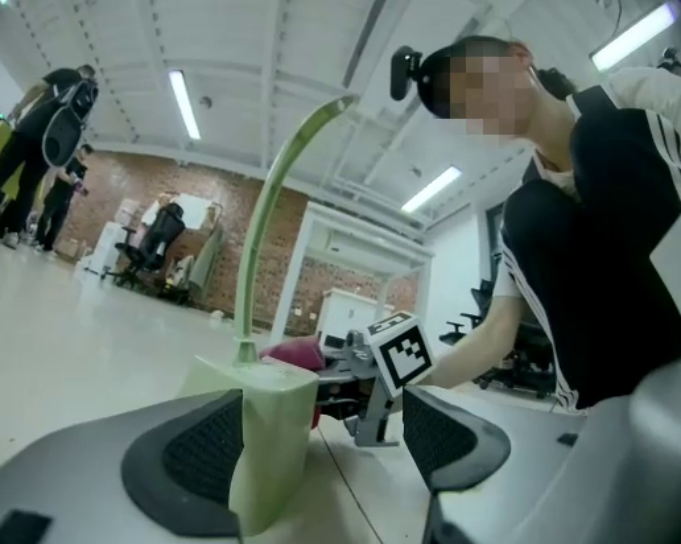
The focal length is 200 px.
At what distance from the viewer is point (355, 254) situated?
3.969 feet

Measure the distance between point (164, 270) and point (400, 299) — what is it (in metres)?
3.831

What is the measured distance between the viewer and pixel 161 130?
253.1 centimetres

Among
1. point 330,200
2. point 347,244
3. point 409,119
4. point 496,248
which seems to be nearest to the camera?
point 347,244

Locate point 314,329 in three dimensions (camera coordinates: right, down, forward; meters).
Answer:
(-0.394, 0.897, 2.998)

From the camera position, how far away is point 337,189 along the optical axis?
11.872ft

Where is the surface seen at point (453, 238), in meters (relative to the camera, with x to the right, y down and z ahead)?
(2.025, -0.623, 3.378)

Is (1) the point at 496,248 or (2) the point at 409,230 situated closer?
(1) the point at 496,248

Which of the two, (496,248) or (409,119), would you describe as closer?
(409,119)

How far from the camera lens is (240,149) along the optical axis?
312.5 cm

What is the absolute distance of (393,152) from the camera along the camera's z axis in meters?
2.808

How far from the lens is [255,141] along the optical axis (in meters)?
2.965

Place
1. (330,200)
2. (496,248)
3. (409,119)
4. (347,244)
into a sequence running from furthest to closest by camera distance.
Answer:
(330,200)
(496,248)
(409,119)
(347,244)

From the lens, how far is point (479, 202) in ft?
9.937

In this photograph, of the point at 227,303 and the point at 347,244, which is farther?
the point at 227,303

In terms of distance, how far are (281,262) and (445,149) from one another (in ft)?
9.826

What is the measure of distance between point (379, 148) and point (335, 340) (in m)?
2.827

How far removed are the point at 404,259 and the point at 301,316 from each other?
2.172 metres

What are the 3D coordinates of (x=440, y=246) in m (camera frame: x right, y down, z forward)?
(1.904, -0.508, 3.659)

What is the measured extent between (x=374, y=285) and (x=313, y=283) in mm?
1105

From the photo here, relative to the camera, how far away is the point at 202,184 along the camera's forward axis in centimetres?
290.4

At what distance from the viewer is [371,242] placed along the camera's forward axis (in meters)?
1.114

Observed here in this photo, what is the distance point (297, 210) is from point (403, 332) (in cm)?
349.3
